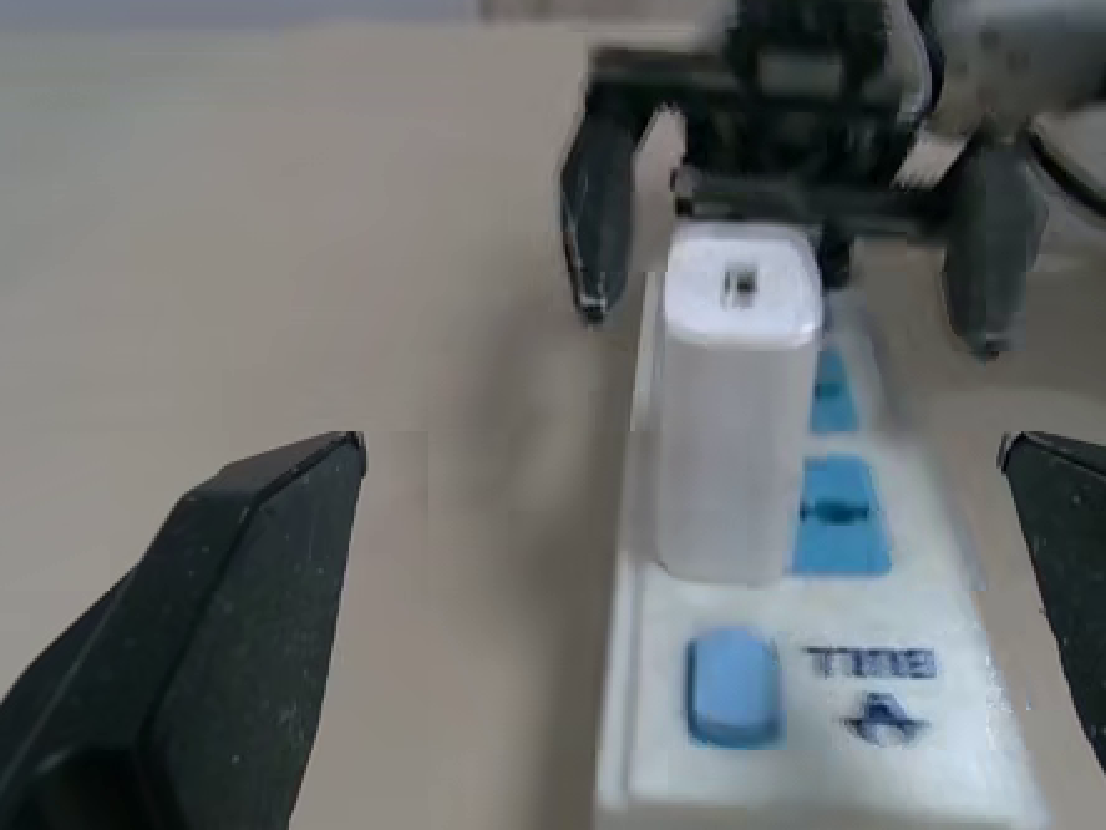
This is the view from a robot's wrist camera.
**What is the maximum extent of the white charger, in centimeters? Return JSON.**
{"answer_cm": 6.1}

